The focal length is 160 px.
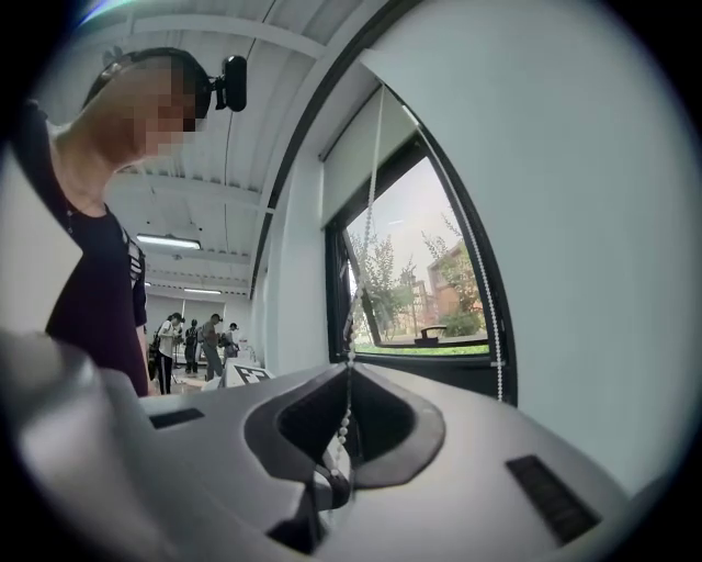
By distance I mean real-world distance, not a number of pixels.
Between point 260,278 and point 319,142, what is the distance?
9.949 ft

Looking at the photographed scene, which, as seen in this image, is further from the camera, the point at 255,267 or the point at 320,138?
the point at 255,267

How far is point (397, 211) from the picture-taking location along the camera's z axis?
2.342 feet

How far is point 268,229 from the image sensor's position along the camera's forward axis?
228.3 centimetres

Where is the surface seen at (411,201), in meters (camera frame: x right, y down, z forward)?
(0.251, -0.352, 0.647)

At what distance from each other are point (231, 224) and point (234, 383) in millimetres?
2903

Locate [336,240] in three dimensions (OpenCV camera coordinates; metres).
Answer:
(-0.102, -0.251, 0.957)

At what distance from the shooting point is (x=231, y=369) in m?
0.15

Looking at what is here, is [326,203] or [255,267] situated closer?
[326,203]

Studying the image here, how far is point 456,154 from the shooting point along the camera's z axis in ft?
1.10

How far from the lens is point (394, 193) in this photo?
0.71 m

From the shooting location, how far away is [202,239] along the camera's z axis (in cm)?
235.5

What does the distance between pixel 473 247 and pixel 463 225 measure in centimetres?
6.6

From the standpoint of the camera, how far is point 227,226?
7.224 feet

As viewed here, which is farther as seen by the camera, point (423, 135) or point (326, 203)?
point (326, 203)

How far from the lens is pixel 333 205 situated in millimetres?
882

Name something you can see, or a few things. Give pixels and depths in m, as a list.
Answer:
- blind [368, 165]: 0.661 m

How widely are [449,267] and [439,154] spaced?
1.255ft
